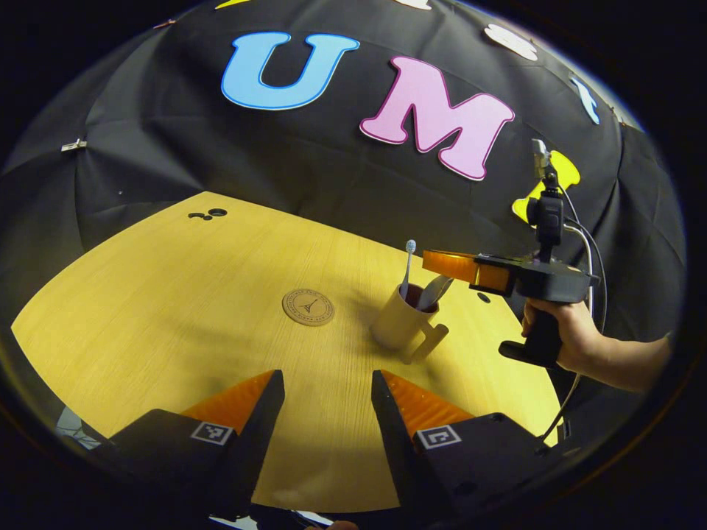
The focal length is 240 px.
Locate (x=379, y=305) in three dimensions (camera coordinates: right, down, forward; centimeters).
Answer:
(5.2, 8.9, 45.6)

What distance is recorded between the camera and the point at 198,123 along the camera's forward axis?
42.2 centimetres

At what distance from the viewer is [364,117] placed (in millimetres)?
458

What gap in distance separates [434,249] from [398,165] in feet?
1.047

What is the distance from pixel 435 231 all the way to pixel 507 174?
0.305 metres

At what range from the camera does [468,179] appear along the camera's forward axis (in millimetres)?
545

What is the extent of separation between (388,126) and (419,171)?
0.505 ft

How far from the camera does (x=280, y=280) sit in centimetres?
41.5

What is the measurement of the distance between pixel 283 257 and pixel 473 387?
1.571 ft

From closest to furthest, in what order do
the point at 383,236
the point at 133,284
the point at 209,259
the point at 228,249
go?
the point at 133,284
the point at 209,259
the point at 228,249
the point at 383,236

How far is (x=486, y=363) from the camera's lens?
395mm

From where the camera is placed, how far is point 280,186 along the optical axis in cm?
61.6

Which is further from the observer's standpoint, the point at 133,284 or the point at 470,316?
the point at 470,316

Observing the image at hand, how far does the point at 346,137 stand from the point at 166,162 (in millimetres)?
532

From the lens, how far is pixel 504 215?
600 millimetres

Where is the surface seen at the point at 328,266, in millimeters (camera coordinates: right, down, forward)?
(-54, 5, 514)

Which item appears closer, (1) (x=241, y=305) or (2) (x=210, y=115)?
(1) (x=241, y=305)

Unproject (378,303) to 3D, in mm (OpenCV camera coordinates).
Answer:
(51, 87, 460)

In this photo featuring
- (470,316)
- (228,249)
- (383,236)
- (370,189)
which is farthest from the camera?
(383,236)

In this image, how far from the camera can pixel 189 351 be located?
0.222 metres

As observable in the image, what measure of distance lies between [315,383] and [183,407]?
16.9cm

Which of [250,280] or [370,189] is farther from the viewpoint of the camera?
[370,189]

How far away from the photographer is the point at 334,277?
1.586 ft
